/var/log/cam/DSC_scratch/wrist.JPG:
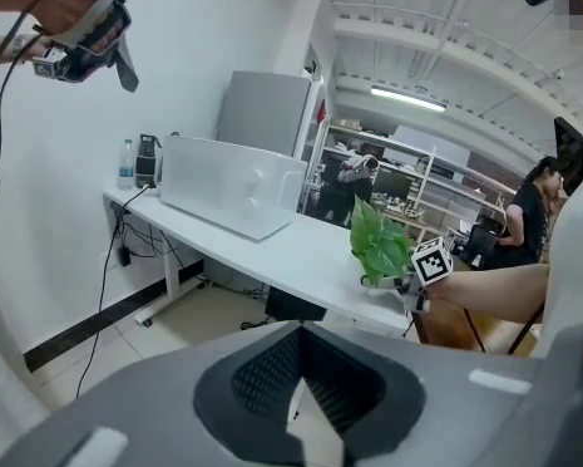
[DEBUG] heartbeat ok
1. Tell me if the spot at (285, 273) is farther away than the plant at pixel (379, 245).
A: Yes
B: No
A
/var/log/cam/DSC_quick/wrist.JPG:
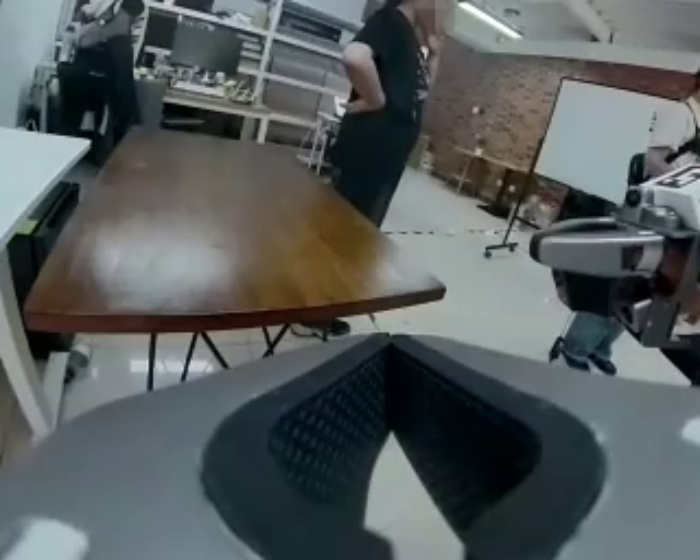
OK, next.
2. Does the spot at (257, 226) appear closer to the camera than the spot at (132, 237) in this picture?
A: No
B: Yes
A
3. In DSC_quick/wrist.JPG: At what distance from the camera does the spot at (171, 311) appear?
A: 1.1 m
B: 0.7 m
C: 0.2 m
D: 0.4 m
D
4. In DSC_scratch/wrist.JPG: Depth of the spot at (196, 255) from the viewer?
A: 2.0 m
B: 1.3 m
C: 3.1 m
B
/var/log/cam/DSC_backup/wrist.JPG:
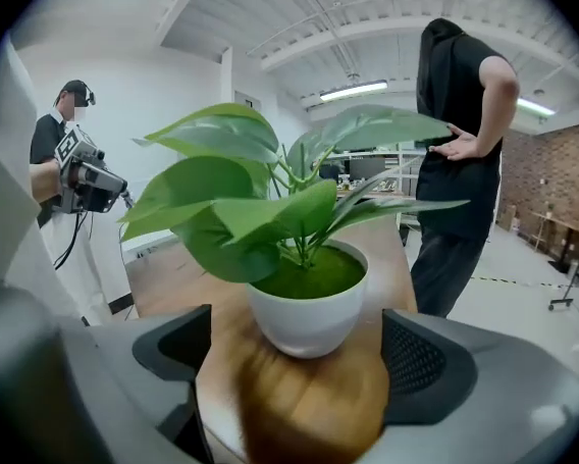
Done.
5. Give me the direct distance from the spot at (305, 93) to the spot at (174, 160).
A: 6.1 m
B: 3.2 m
B
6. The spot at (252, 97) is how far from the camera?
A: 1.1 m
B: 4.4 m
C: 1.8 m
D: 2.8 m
C
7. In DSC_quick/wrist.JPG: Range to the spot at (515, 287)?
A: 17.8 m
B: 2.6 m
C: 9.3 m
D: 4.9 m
B
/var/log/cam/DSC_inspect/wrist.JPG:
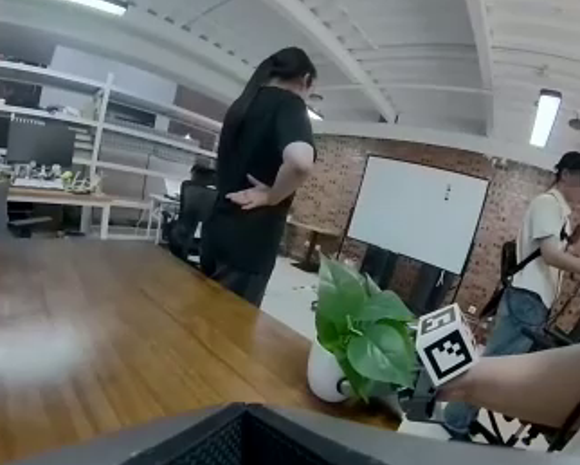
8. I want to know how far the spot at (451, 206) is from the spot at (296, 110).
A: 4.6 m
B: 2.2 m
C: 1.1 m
B
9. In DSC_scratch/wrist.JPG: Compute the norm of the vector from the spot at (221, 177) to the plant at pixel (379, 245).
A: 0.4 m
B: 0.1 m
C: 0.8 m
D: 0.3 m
A
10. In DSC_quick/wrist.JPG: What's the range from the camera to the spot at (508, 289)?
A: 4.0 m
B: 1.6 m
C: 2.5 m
C
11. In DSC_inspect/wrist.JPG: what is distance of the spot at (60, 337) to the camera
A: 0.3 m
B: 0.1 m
A
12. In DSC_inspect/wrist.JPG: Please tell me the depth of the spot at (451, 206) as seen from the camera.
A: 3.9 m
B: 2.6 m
B
